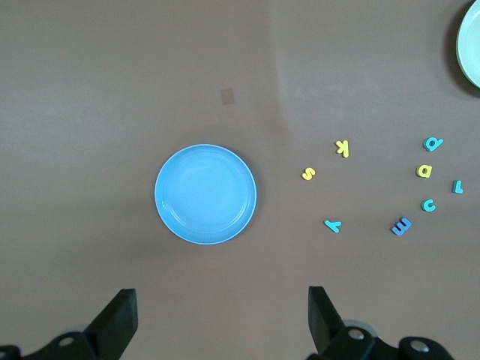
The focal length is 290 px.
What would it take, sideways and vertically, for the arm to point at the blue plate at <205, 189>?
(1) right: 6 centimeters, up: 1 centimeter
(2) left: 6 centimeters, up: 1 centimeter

2

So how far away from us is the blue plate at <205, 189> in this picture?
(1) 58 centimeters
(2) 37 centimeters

1

